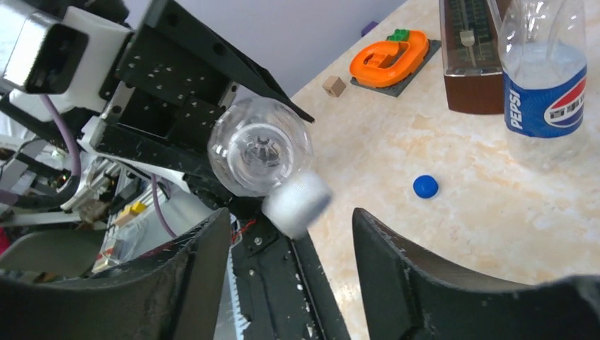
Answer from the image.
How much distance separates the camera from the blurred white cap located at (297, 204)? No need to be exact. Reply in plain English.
The distance from the camera to the blurred white cap located at (297, 204) comes out to 173 millimeters.
